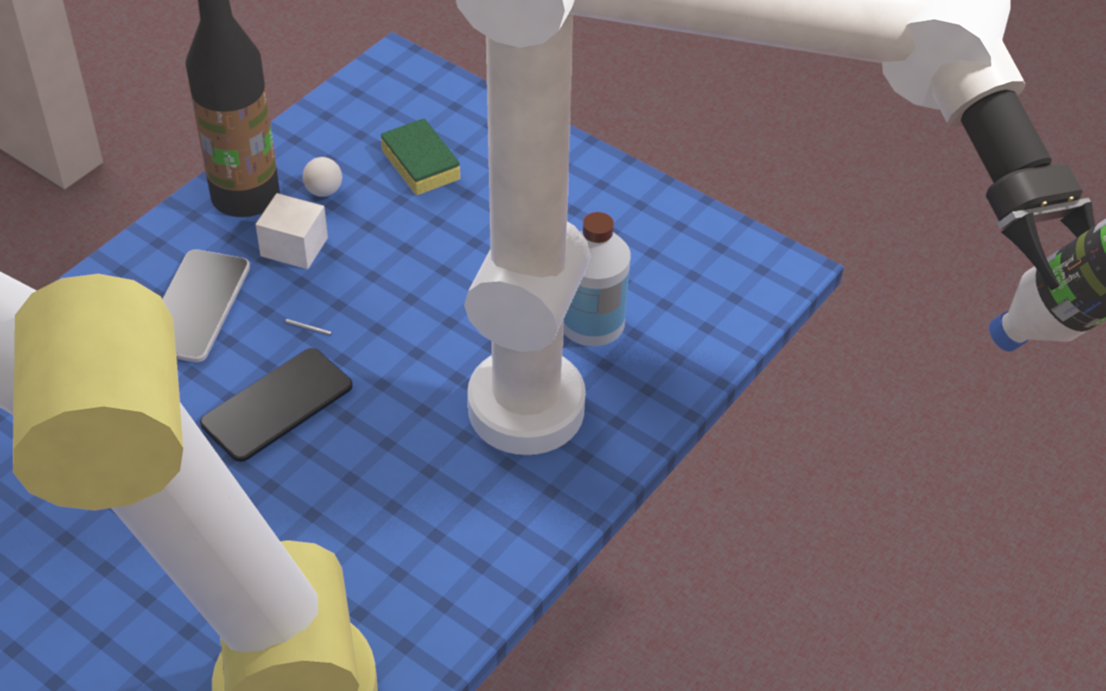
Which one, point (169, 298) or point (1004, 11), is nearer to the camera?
point (1004, 11)

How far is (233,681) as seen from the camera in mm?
1253

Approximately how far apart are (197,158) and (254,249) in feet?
4.184

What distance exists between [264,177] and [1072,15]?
2.115 m

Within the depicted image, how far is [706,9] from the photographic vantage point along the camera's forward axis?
1215 millimetres

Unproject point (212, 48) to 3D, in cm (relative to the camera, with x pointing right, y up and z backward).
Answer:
(-33.7, 29.4, -161.0)

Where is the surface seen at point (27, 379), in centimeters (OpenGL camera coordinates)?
(-32.7, -2.1, -101.0)

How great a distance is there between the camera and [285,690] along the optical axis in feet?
4.162

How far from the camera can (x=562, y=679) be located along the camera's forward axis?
2262 millimetres

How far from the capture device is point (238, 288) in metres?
1.690

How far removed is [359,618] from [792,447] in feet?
4.045

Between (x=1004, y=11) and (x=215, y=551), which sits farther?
(x=1004, y=11)

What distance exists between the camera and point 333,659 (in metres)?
1.257

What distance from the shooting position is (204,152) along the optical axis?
1715 mm

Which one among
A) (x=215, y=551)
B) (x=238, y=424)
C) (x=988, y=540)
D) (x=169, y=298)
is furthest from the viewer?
(x=988, y=540)

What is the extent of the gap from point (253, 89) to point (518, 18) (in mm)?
547

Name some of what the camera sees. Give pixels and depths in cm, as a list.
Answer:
- phone (202, 300): 167.3 cm
- sponge (420, 156): 179.7 cm

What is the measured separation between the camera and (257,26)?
3.200m
